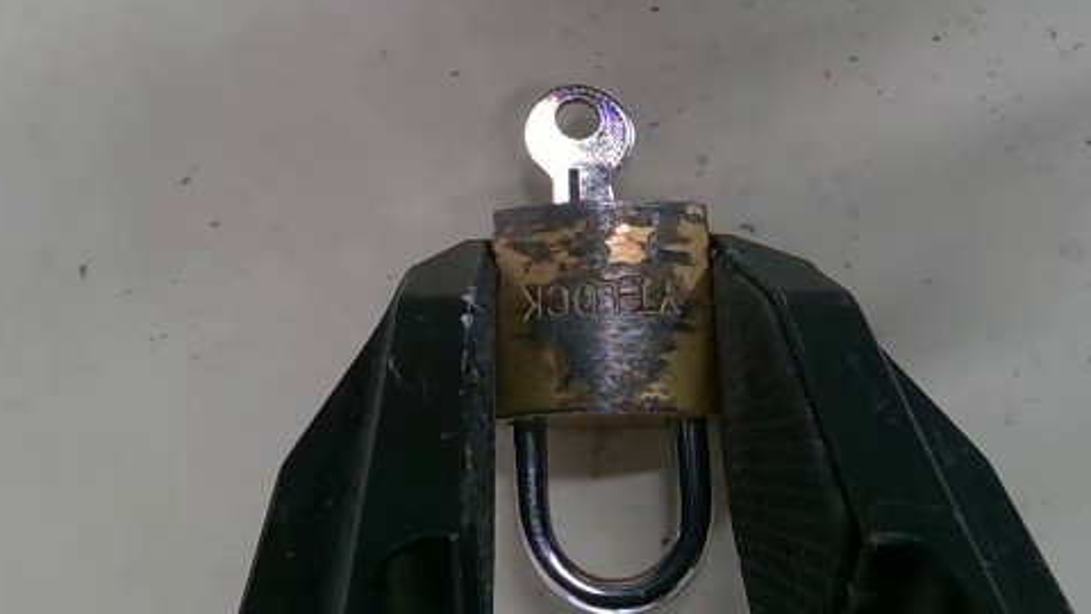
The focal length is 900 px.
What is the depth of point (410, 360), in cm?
7.3
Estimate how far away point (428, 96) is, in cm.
11.3
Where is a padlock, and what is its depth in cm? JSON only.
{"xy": [608, 337], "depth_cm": 9.0}
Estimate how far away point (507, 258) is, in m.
0.092
